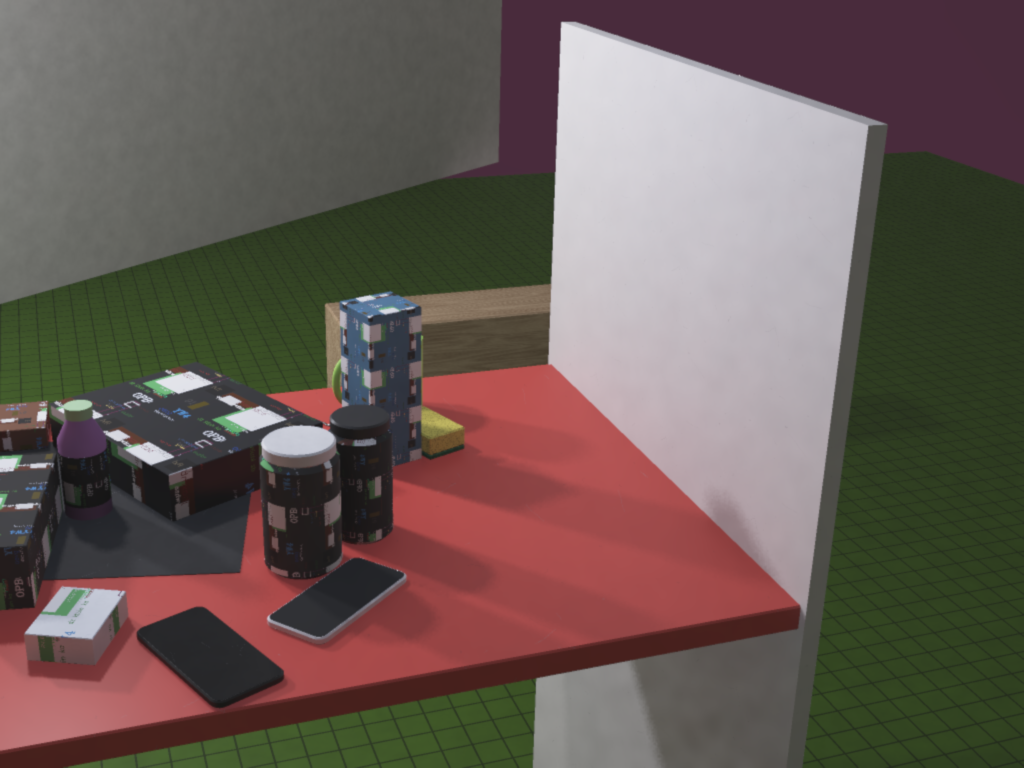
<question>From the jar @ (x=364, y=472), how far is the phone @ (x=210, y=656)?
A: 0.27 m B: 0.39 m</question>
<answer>A</answer>
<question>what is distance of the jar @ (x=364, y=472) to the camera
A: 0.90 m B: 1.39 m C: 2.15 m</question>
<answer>B</answer>
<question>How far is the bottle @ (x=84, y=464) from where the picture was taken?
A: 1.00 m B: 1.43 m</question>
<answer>B</answer>
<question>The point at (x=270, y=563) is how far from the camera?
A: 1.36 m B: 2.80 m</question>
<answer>A</answer>
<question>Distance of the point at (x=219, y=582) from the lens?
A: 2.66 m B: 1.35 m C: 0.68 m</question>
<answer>B</answer>
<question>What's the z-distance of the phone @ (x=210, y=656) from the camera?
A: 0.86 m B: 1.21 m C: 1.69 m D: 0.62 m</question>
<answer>B</answer>
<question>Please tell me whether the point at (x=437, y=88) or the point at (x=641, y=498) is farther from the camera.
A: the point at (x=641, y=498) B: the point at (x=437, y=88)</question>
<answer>B</answer>
